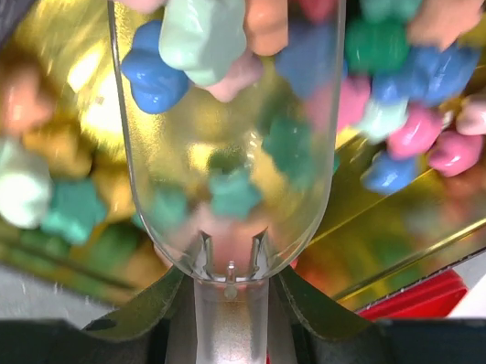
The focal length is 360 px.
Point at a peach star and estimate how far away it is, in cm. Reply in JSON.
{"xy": [451, 11], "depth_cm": 10.3}
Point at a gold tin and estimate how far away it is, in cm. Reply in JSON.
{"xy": [376, 243], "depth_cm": 17.7}
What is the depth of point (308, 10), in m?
0.084
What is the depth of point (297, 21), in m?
0.085
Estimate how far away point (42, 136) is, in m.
0.124
